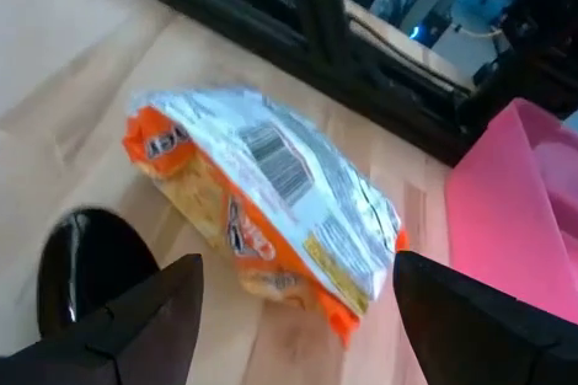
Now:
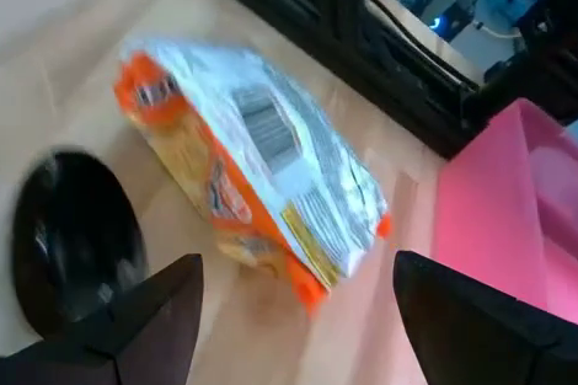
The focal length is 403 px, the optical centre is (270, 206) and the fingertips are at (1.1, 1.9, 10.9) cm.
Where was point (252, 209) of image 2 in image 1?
[274, 245]
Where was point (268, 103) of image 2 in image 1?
[275, 138]
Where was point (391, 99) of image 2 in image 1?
[389, 114]
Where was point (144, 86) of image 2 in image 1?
[154, 138]
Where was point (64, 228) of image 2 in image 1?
[91, 286]
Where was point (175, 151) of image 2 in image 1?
[189, 197]
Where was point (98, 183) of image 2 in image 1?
[118, 237]
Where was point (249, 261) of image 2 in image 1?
[274, 296]
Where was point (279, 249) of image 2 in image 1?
[304, 281]
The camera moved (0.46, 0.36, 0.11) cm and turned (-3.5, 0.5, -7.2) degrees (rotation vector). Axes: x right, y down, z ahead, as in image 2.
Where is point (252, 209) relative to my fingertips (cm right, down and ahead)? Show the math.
In image 1: (274, 245)
Lens distortion: small
Corrected for the turn = (274, 245) rotated by (3.5, -0.5, 7.2) degrees = (267, 220)
Parallax in x = 267 - 252 = 15 px
Pixels from centre = 267 - 270 = -3 px
Depth = (focal length * move right - pixels from centre * move ahead) / parallax = (403 * 0.46 - (-3) * 0.11) / 15 = (185.38 - (-0.33)) / 15 = 185.71 / 15 = 12.4 cm
Right of the camera = (x - centre x) * depth / focal length = (252 - 270) * 12.4 / 403 = -0.6 cm
Down from the camera = (y - centre y) * depth / focal length = (209 - 206) * 12.4 / 403 = 0.1 cm
Offset = (right, down, depth) - fingertips = (-0.6, 0.1, 12.4) - (1.1, 1.9, 10.9) = (-1.7, -1.8, 1.5) cm
Between the fingers? no
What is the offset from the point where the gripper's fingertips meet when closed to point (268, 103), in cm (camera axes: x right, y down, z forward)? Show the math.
In image 1: (275, 138)
Lens distortion: small, but the point shifts too little to triangulate reliably
Estimated depth ~ 14.3 cm
Right of the camera = (x - centre x) * depth / focal length = (268 - 270) * 14.3 / 403 = -0.1 cm
Down from the camera = (y - centre y) * depth / focal length = (103 - 206) * 14.3 / 403 = -3.7 cm
Offset = (right, down, depth) - fingertips = (-0.1, -3.7, 14.3) - (1.1, 1.9, 10.9) = (-1.2, -5.6, 3.4) cm
Between the fingers? no
